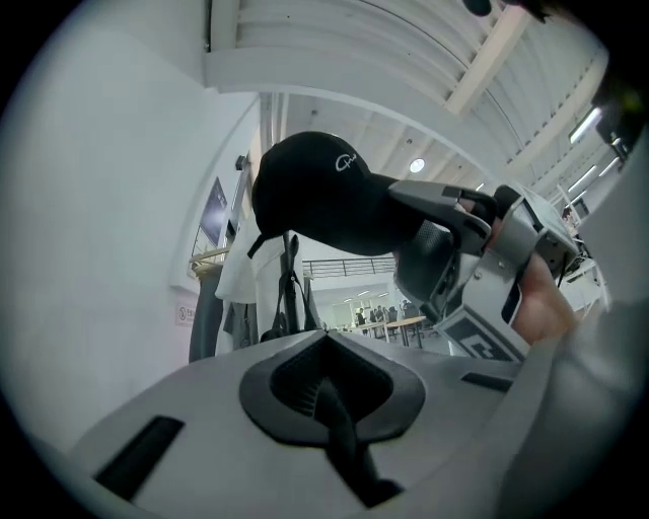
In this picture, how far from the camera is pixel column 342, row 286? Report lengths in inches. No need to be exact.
245 inches
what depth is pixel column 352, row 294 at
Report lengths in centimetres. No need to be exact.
627 centimetres
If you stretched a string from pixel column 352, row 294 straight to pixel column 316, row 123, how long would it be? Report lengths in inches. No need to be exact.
240 inches
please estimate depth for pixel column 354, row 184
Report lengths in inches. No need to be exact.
6 inches
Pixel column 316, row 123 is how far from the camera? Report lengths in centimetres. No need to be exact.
327 centimetres
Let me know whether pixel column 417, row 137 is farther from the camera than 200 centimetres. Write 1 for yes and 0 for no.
1
